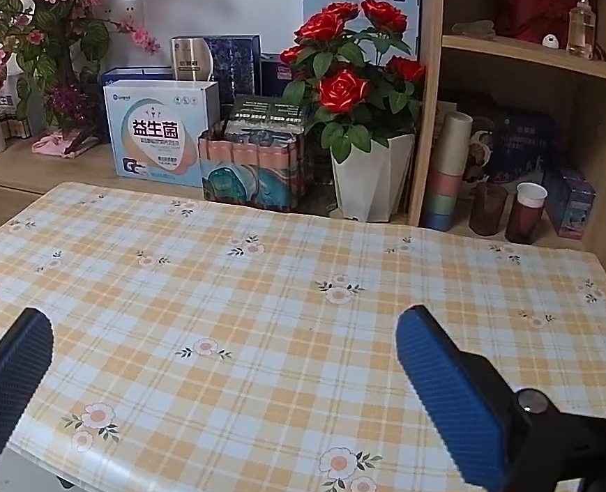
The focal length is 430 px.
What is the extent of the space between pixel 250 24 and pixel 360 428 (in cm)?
96.8

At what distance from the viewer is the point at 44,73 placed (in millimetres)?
1012

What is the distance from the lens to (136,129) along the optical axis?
3.011 ft

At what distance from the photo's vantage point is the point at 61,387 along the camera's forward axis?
17.52 inches

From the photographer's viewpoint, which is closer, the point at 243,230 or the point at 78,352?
the point at 78,352

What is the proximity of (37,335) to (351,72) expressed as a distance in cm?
66.5

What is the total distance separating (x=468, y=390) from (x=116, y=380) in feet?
1.581

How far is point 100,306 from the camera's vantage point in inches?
22.58

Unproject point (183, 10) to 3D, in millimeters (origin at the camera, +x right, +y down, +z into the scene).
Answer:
(-311, -640, 1012)

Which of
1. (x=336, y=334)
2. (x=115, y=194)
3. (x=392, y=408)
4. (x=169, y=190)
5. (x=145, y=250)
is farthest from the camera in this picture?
(x=169, y=190)

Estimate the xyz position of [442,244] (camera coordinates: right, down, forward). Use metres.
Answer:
(0.254, 0.003, 0.755)

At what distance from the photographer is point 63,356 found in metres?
0.486

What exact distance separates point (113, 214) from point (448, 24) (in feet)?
2.776

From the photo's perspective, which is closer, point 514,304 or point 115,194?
point 514,304

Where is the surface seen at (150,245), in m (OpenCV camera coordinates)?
(-0.262, 0.002, 0.710)

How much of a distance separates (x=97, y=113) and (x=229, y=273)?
2.579 feet

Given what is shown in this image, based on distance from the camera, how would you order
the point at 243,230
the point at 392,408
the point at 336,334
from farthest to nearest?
1. the point at 243,230
2. the point at 336,334
3. the point at 392,408

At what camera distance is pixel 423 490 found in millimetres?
380

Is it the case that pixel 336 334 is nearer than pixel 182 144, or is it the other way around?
pixel 336 334

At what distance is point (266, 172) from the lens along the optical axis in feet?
2.664

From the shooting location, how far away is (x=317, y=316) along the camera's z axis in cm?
59.6

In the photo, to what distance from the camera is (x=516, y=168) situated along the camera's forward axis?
952 mm

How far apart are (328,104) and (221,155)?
26.9 centimetres
